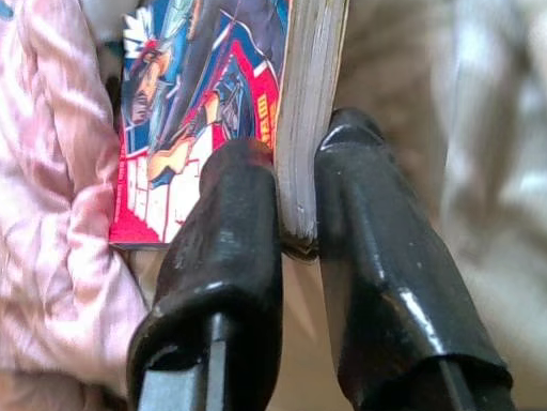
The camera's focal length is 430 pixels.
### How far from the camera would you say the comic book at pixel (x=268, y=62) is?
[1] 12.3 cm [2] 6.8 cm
1

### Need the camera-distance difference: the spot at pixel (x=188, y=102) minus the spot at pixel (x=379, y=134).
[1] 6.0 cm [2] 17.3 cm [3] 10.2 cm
3

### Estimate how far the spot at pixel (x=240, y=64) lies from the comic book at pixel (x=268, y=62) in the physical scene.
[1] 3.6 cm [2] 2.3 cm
2

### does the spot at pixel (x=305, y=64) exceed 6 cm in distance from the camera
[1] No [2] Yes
2

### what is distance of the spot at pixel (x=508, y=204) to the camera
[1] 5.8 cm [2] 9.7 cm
2

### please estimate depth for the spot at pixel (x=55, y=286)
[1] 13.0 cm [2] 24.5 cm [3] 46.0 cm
2

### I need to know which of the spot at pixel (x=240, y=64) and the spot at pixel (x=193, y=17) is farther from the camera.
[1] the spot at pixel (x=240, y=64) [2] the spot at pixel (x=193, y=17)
2

